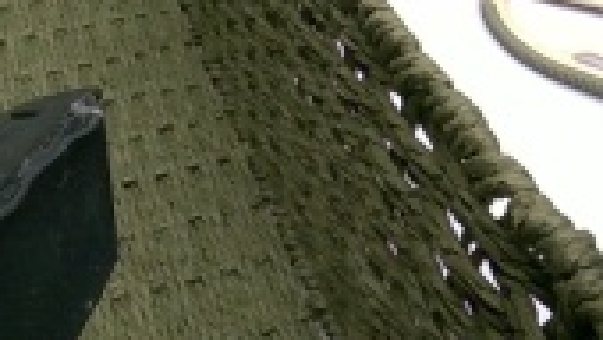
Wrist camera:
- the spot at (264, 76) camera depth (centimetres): 23.7
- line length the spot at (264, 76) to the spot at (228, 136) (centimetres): 5.5
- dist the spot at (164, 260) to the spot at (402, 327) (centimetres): 10.1
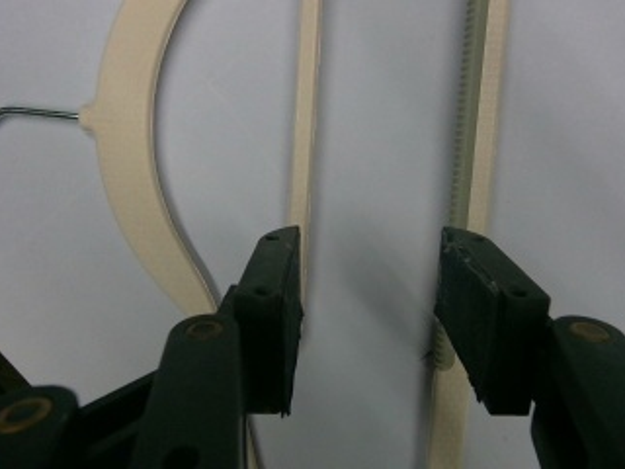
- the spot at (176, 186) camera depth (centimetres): 14.4
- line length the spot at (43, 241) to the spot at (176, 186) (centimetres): 5.0
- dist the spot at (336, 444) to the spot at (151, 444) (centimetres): 11.2
